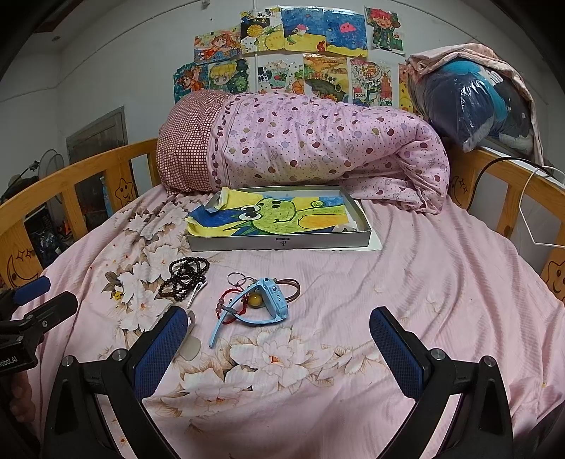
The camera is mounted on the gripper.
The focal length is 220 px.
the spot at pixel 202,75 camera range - 0.960m
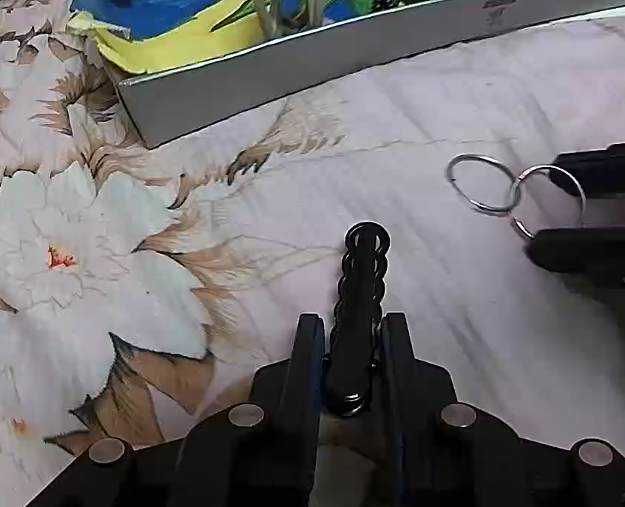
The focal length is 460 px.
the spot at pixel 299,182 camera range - 0.160m
